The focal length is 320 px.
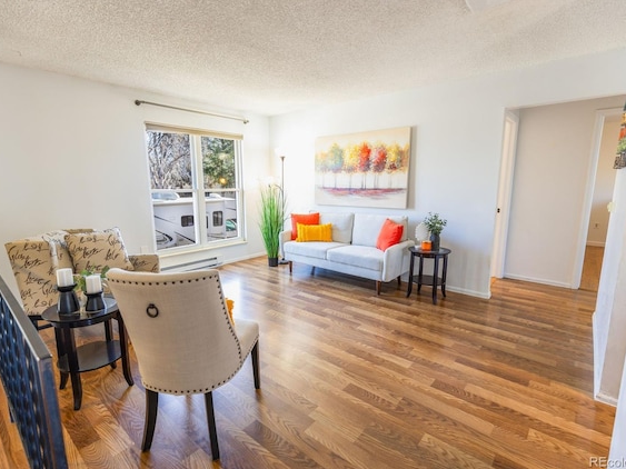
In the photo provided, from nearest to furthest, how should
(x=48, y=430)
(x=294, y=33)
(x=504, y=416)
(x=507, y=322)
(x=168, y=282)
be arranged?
(x=48, y=430), (x=168, y=282), (x=504, y=416), (x=294, y=33), (x=507, y=322)

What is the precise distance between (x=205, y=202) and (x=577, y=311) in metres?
4.65

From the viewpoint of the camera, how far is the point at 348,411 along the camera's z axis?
6.13 feet

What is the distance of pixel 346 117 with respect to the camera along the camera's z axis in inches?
179

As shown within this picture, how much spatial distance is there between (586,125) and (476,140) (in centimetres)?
135

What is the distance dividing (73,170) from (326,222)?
3.08m

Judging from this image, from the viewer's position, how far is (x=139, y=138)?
3855 millimetres

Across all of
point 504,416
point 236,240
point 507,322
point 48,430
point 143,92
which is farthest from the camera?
point 236,240

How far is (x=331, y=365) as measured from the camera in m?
2.34

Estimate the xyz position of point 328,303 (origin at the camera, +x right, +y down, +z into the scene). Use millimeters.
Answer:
(165, 751, 3493)

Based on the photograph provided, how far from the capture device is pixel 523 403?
1946 millimetres

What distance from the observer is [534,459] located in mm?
1562

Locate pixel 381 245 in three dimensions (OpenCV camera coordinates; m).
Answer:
(0.85, 0.13, 4.01)

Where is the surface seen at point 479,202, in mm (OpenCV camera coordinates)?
(1844, -351, 3616)

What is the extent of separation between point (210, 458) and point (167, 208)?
3497 millimetres

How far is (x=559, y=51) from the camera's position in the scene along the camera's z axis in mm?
2813

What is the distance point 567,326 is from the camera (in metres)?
2.98

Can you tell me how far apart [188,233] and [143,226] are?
729 millimetres

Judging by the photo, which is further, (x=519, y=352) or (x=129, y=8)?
(x=519, y=352)

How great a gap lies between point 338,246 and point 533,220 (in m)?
2.48

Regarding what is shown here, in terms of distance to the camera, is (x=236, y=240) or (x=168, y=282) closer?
(x=168, y=282)

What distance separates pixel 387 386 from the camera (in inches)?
82.8

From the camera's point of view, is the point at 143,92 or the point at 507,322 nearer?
the point at 507,322
